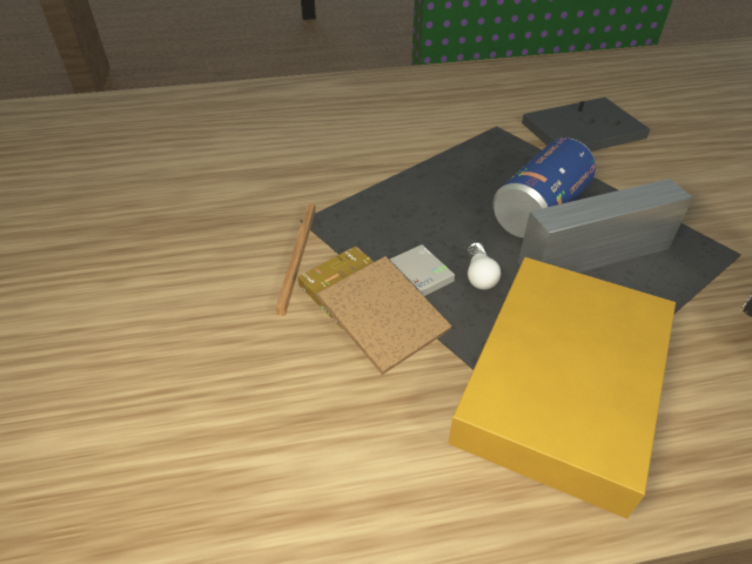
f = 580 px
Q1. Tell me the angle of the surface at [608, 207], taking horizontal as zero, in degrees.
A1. 0

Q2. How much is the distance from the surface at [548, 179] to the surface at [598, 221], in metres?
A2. 0.079

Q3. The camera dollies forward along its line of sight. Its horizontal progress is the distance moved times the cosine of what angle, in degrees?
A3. 45

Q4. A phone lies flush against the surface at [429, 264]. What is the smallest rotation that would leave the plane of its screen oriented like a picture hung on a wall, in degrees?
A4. 90

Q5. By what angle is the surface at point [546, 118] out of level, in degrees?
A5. 0

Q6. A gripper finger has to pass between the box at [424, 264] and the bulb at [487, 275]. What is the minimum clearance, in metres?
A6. 0.013

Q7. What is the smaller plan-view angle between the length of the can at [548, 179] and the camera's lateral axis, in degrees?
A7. 52

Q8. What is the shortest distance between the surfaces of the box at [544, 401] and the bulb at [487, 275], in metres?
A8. 0.016

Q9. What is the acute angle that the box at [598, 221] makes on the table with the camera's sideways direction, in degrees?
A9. 20

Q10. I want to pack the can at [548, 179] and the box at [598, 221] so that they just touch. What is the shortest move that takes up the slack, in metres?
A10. 0.012

